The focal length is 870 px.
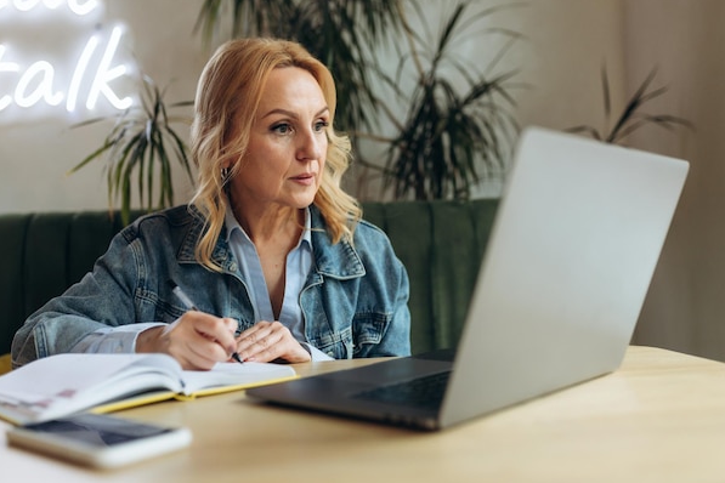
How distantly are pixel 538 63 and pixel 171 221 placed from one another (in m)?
1.89

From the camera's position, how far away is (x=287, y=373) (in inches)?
44.8

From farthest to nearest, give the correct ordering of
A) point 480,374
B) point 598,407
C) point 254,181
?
1. point 254,181
2. point 598,407
3. point 480,374

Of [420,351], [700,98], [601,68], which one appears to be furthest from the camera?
[601,68]

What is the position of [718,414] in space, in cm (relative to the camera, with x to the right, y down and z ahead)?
(37, 18, 89)

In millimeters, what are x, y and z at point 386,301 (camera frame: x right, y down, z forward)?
(50, 124, 1782)

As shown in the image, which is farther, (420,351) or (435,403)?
(420,351)

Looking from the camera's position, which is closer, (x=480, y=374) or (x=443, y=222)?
(x=480, y=374)

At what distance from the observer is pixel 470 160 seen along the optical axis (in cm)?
278

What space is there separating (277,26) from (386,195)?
716mm

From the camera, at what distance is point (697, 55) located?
2735 millimetres

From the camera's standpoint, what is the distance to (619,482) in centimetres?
67

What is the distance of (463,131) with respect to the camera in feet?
9.18

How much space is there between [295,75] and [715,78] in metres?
1.50

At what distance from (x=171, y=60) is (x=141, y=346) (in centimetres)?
178

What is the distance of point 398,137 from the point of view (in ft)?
9.44

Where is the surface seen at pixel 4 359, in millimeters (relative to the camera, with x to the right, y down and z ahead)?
(-867, 287, 2100)

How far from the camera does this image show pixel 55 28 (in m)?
2.78

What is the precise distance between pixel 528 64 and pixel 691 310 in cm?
107

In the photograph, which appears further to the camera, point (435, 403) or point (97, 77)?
point (97, 77)

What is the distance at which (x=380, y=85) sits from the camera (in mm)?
3104

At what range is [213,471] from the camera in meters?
0.71

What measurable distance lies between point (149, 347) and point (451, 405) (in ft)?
2.05
